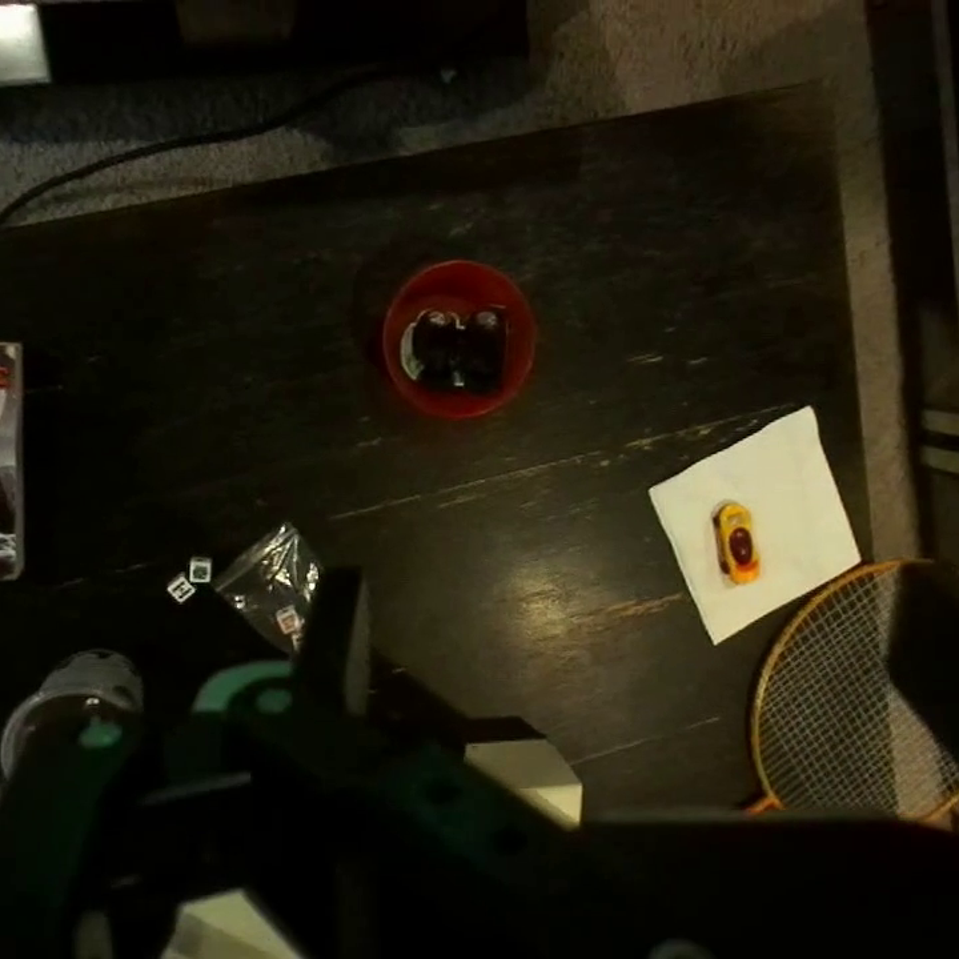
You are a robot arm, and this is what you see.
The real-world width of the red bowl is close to twelve centimetres.
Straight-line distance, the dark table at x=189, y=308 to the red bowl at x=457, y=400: twenty-two centimetres.
